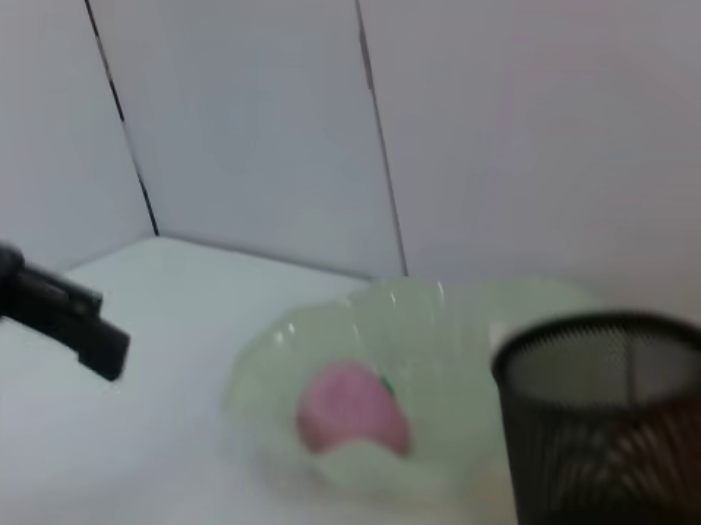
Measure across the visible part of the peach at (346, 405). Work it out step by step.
True size: about 5.5 cm
Opposite edges: (299, 405), (398, 407)
Size in the image = sqrt((398 - 299)^2 + (407 - 405)^2) = 99 px
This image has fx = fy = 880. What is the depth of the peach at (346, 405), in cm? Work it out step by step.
Depth = focal length * true size / size in the image = 880 * 5.5 / 99 = 48.9 cm
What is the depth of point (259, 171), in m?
0.823
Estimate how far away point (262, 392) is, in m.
0.512
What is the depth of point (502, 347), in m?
0.373
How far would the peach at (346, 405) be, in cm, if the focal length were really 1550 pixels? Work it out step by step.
Depth = focal length * true size / size in the image = 1550 * 5.5 / 99 = 86.1 cm
